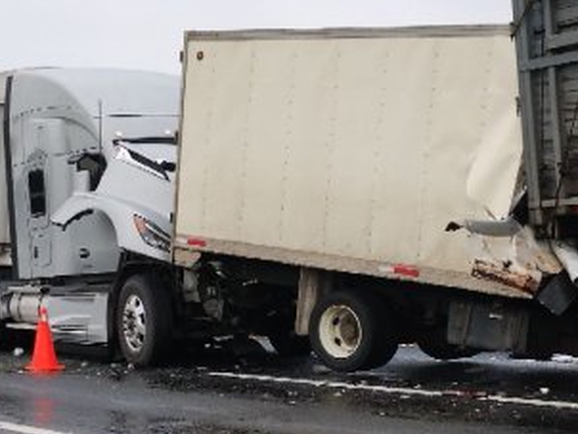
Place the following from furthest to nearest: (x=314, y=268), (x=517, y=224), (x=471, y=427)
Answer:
(x=314, y=268), (x=517, y=224), (x=471, y=427)

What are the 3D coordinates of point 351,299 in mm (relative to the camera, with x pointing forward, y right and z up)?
(11149, 601, -797)

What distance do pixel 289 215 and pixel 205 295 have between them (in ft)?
6.13

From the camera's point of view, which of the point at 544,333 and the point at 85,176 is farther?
the point at 85,176

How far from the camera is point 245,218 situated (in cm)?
1190

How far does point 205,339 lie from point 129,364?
3.12ft

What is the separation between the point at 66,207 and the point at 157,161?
134 centimetres

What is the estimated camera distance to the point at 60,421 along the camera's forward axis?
8865 millimetres

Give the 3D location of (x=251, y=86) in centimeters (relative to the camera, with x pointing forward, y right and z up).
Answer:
(1187, -38, 133)

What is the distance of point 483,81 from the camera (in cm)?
1012

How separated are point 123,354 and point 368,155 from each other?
4.30 metres

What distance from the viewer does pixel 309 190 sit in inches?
446

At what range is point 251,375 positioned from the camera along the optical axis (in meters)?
11.8

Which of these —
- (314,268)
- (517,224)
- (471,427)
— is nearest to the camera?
(471,427)

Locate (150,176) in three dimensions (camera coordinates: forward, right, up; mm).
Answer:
(13625, -1645, 475)

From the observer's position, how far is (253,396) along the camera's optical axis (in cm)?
1009

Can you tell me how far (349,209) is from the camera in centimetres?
1099

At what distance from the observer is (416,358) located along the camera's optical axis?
13328mm

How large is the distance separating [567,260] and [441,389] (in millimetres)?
1680

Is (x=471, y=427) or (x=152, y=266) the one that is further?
(x=152, y=266)

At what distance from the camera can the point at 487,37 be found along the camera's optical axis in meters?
10.1

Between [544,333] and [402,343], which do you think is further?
[402,343]

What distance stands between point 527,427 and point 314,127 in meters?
4.34
